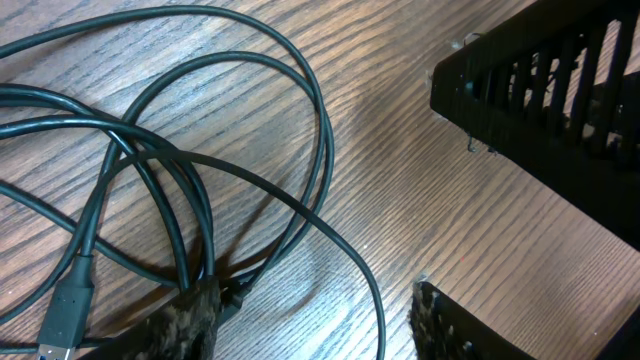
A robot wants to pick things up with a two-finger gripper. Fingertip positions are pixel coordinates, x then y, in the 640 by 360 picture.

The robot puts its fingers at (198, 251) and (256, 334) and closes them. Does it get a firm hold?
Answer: Yes

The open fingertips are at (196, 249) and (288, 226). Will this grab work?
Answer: No

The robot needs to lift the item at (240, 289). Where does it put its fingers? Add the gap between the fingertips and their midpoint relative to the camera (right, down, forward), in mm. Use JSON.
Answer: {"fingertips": [[192, 298], [284, 273]], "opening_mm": 45, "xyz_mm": [-40, 52, 161]}

